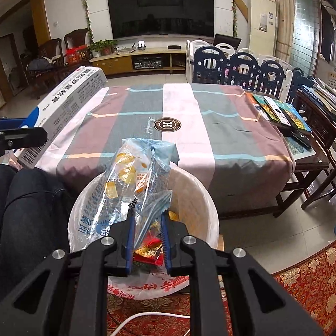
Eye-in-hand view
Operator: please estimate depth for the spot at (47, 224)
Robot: 26 centimeters
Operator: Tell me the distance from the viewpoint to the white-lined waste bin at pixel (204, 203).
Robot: 30 centimeters
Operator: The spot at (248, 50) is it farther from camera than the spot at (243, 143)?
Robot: Yes
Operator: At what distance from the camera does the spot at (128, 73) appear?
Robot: 227 centimeters
